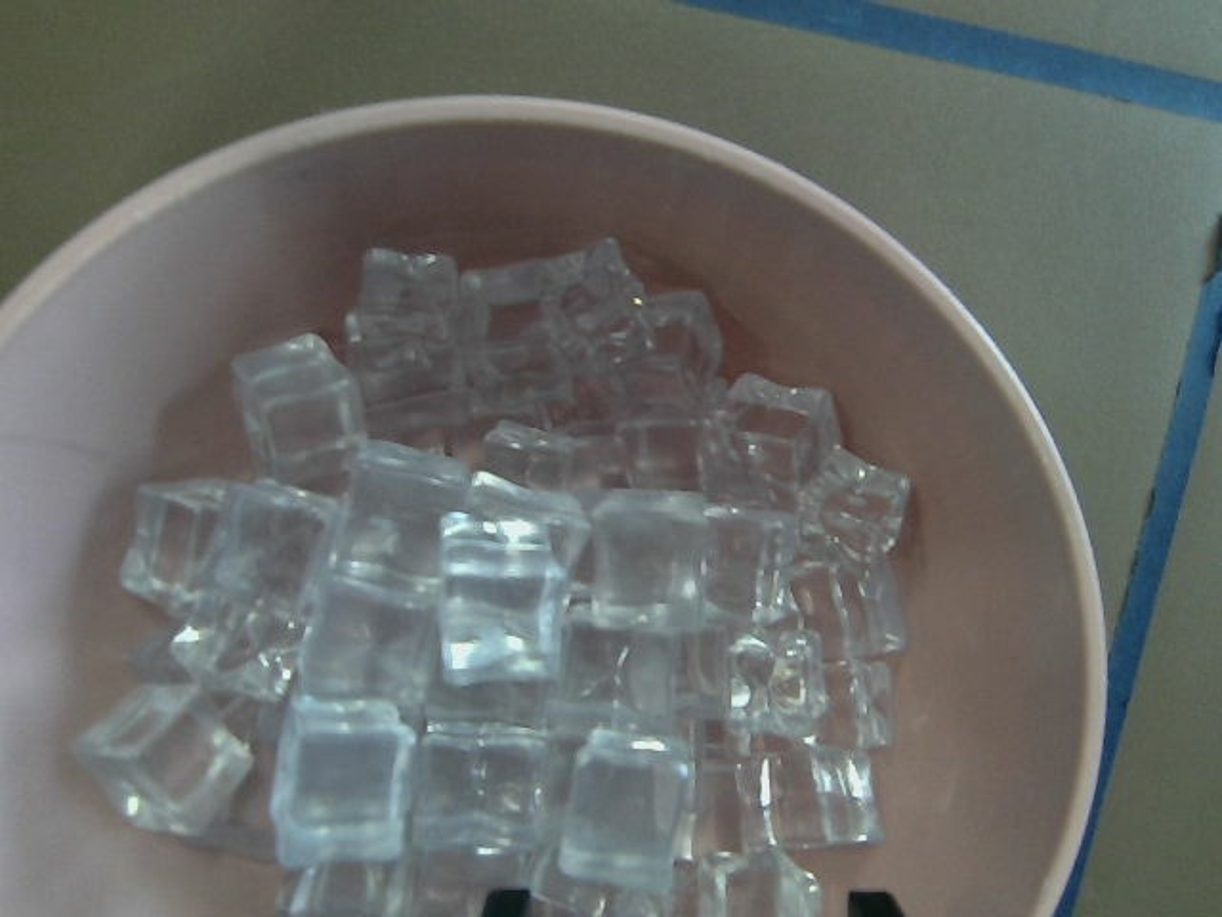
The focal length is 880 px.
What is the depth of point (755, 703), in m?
0.193
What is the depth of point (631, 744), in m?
0.180
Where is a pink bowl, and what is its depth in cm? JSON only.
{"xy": [231, 256], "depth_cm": 14.8}
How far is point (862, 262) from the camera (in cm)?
14.1
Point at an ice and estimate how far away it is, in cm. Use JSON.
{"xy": [163, 755], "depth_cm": 17.9}
